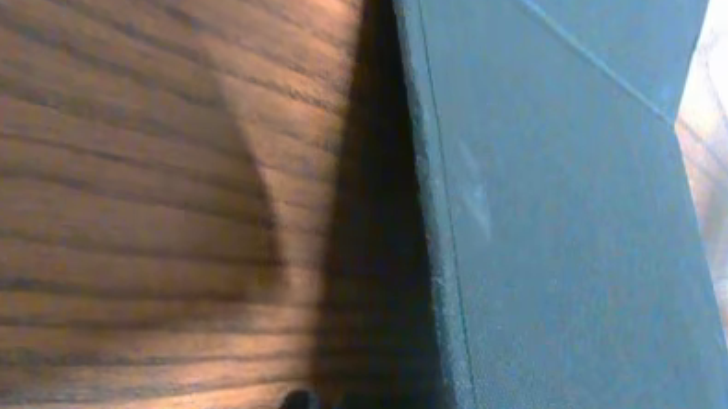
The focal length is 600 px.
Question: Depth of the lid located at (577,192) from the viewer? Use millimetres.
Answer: 150 mm.

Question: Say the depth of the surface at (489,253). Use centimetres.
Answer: 10.8 cm.

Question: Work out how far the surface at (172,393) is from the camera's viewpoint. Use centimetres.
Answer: 10.2 cm.

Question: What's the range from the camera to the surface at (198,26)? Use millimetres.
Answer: 91 mm.

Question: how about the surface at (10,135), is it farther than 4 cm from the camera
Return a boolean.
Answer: True

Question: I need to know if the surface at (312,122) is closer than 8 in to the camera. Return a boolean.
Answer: True

